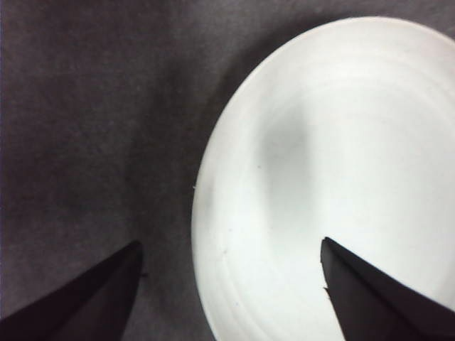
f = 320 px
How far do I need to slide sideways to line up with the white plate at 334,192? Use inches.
right: 2.2
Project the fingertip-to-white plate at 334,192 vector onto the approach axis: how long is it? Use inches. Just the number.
2.4
